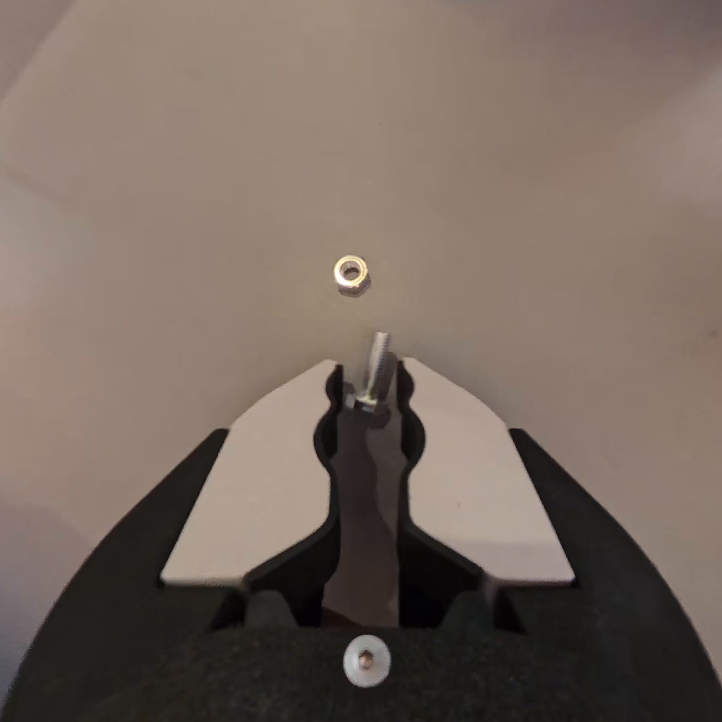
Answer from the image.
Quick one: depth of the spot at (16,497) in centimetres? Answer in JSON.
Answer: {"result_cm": 15.9}
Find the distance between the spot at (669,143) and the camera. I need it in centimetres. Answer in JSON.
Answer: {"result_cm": 16.2}
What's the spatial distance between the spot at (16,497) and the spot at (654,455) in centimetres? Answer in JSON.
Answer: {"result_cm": 25.3}
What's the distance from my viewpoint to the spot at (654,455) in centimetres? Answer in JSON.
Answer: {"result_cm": 13.8}
